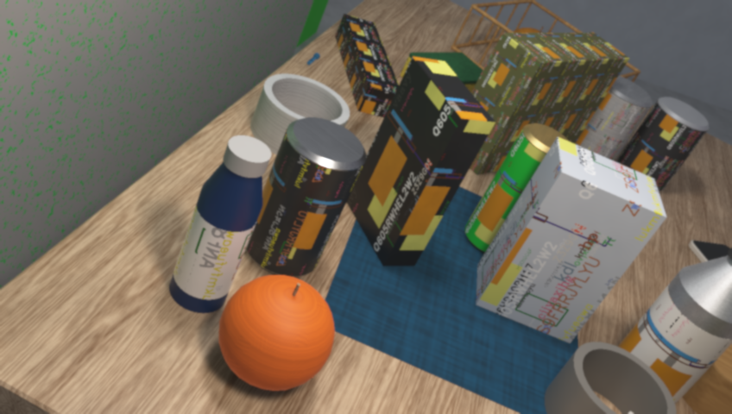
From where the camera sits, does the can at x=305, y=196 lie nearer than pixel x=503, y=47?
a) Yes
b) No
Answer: a
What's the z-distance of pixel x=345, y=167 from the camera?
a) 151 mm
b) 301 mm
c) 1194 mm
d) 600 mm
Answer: d
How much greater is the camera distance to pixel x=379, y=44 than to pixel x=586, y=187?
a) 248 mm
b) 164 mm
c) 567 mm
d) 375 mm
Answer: d
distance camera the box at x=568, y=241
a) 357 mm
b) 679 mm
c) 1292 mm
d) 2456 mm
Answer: b
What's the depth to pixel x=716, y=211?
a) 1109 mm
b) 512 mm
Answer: a
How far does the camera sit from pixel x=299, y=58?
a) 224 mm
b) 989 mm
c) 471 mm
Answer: b
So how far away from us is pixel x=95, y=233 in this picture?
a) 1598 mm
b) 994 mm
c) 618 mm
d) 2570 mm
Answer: c
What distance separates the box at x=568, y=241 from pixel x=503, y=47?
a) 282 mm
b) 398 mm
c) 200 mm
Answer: a
